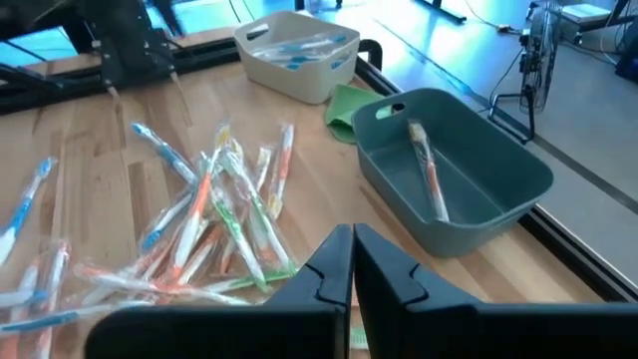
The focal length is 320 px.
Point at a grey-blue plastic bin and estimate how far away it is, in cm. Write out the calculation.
Location: (494, 179)
Edges: (392, 210), (483, 119)
Size in the image = sqrt((483 - 392)^2 + (210 - 119)^2) = 129 px
Physical size ≈ 15.4 cm
Distance from the camera = focal length * physical size / size in the image = 320 * 15.4 / 129 = 38.2 cm
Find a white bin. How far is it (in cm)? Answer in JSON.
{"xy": [309, 83], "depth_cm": 50.5}
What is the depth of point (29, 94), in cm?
53.8
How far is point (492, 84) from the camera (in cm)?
210.0
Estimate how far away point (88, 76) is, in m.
0.579
